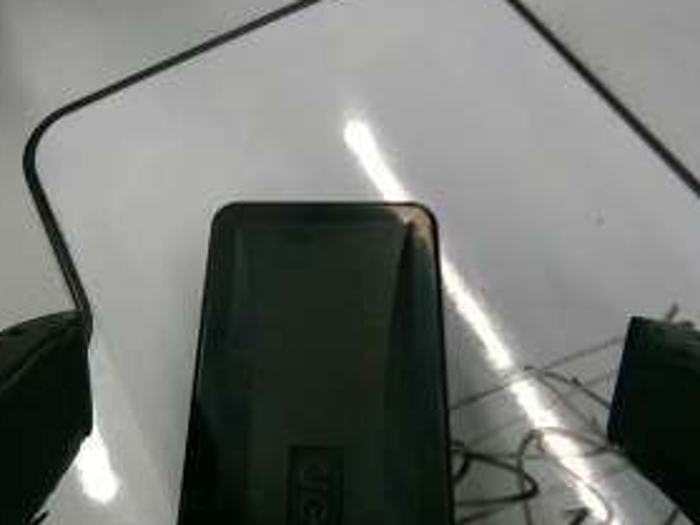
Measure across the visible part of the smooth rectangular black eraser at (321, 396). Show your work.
Physical size ≈ 4.8 cm
Opposite edges: (194, 396), (445, 396)
Size in the image = 445 - 194 = 251 px
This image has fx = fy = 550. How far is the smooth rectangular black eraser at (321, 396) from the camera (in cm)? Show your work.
Depth = focal length · physical size / size in the image = 550 · 4.8 / 251 = 10.5 cm
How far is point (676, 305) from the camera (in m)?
0.134
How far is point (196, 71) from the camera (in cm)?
17.5
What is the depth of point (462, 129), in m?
0.159
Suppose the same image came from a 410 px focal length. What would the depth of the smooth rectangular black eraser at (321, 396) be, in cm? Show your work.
Depth = focal length · physical size / size in the image = 410 · 4.8 / 251 = 7.8 cm
